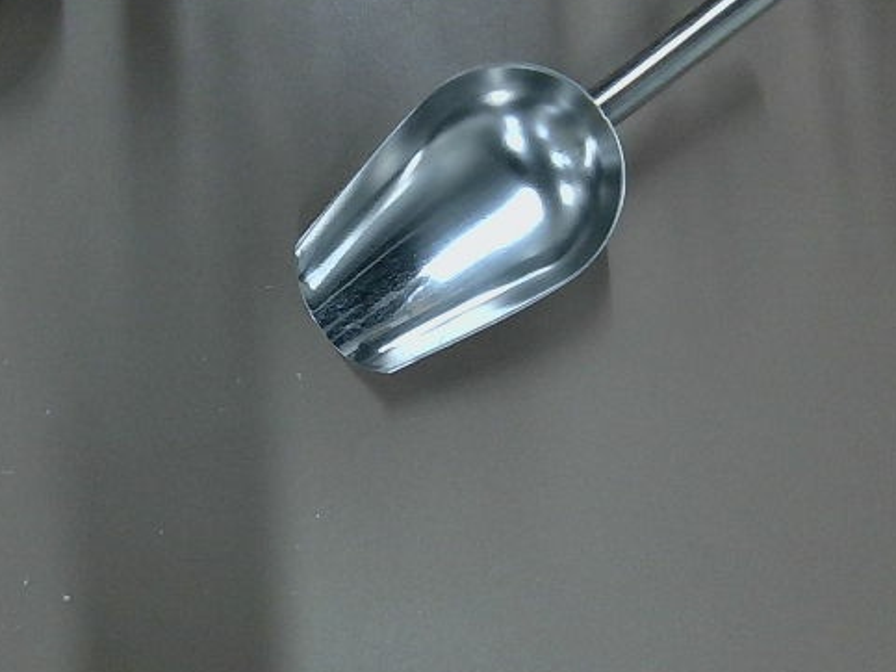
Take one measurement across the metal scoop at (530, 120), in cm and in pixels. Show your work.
Real size ≈ 8.1 cm
Opposite edges: (479, 68), (618, 208)
Size in pixels = √((618 - 479)² + (208 - 68)²) = 197 px
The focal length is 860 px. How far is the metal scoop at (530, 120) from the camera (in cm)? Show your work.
Distance = focal length · real size / size in pixels = 860 · 8.1 / 197 = 35.4 cm
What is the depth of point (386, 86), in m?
0.40
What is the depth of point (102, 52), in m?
0.40
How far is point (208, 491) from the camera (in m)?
0.38
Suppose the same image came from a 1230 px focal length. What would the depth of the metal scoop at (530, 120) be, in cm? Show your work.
Distance = focal length · real size / size in pixels = 1230 · 8.1 / 197 = 50.6 cm
